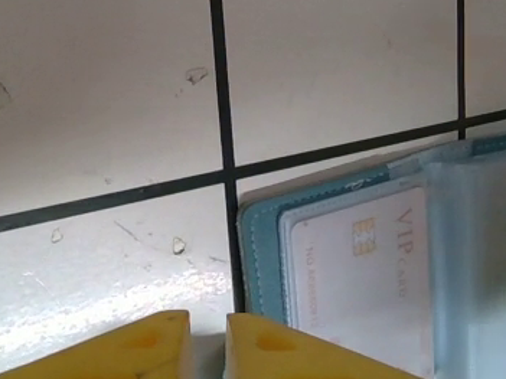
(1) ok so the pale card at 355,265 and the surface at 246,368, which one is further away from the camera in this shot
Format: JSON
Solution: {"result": "pale card at 355,265"}
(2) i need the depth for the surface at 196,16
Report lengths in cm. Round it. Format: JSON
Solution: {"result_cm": 15}
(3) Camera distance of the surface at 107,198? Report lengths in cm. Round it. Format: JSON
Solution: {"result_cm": 15}
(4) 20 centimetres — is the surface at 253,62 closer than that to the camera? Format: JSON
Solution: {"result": true}
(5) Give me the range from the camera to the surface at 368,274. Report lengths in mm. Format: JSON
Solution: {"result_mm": 196}
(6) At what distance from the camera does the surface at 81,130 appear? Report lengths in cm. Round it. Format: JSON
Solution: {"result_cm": 14}
